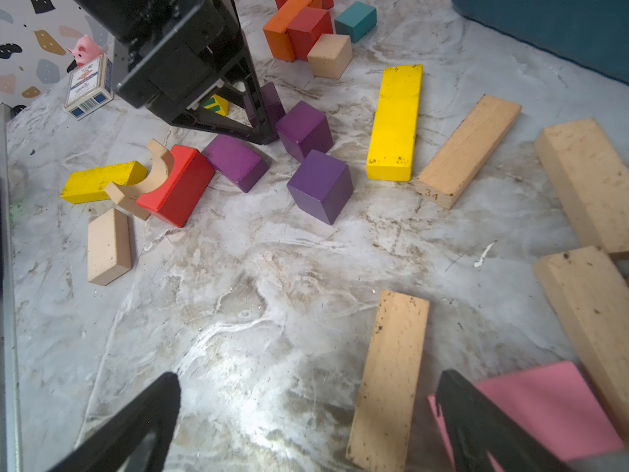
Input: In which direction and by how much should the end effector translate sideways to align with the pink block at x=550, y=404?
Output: Taken left-right from the claw, the pink block at x=550, y=404 is located 10 centimetres right.
